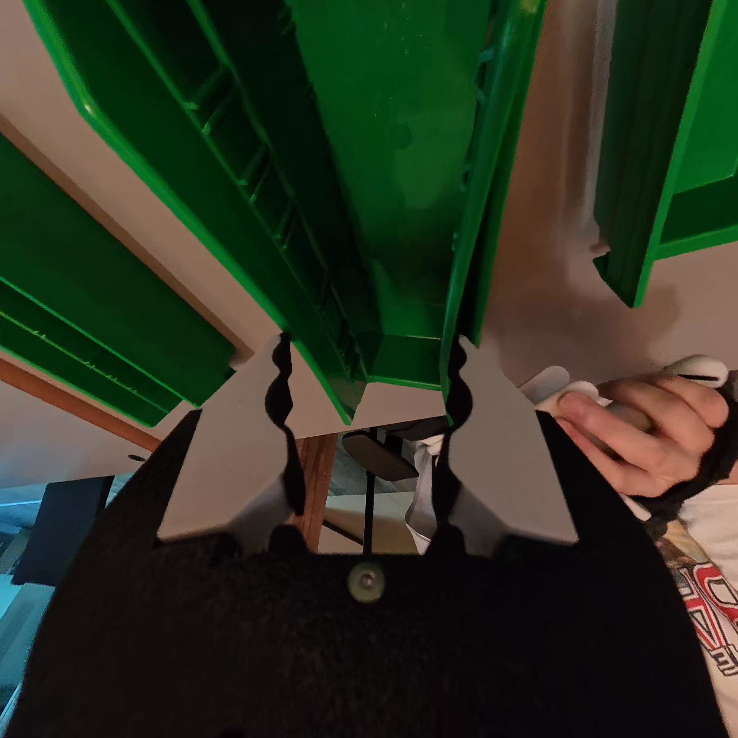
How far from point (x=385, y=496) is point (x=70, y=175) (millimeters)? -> 3023 millimeters
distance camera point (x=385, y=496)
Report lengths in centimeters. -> 292.2 centimeters
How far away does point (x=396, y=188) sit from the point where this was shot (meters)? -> 0.168 meters
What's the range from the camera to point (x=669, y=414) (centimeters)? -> 17.6 centimeters
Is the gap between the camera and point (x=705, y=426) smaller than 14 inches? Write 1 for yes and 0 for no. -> 1
